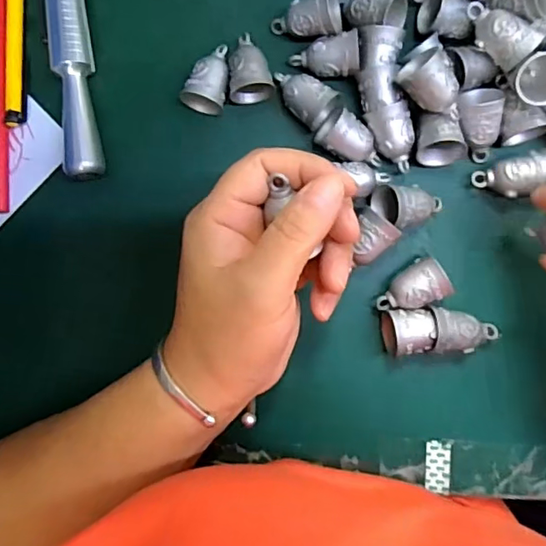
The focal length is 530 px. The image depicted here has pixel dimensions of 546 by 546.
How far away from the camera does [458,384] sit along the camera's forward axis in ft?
1.006

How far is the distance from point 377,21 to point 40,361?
0.891ft

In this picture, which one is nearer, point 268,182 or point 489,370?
point 268,182

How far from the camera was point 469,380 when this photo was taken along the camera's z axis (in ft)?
1.007

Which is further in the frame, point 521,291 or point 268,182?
point 521,291

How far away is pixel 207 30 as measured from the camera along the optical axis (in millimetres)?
299

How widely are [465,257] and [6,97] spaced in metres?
0.273

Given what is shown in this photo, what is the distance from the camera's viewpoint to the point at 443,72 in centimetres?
26.1

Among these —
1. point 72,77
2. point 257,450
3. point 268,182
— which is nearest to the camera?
point 268,182

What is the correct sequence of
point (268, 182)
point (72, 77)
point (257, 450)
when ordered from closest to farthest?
point (268, 182) → point (72, 77) → point (257, 450)

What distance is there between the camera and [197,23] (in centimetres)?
29.9

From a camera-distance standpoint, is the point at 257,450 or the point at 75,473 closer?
the point at 75,473

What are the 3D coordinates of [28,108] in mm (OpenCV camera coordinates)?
(-141, -95, 291)

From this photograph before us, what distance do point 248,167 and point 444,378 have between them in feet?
0.548

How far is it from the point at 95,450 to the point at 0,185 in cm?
15.9

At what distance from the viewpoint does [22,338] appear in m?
0.314

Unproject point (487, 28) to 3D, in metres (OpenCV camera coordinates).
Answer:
(0.108, -0.124, 0.268)

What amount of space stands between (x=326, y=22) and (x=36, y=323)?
0.241 meters

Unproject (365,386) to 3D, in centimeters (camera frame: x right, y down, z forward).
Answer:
(4.9, 6.0, 30.2)

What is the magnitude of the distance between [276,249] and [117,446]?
11.1 centimetres

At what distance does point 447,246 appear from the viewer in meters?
0.307

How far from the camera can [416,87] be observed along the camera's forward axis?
0.265 metres

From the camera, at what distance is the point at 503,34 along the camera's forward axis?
0.860 ft
